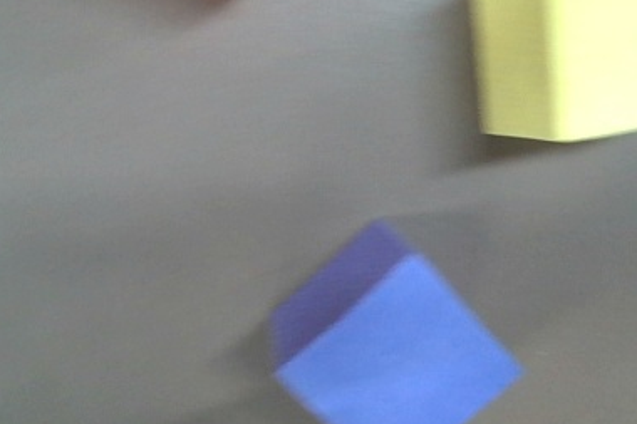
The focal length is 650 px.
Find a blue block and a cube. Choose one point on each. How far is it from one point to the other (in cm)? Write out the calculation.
Blue block: at (386, 354), depth ≈ 21.1 cm
Cube: at (609, 32), depth ≈ 19.5 cm
Difference across the image ≈ 12.0 cm
Depth difference = 21.1 - 19.5 = 1.6 cm
Distance = sqrt(difference across the image^2 + depth difference^2) = sqrt(12.0^2 + 1.6^2) = 12.1 cm
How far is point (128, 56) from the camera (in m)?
0.239
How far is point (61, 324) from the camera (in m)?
0.259
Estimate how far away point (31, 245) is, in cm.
25.0
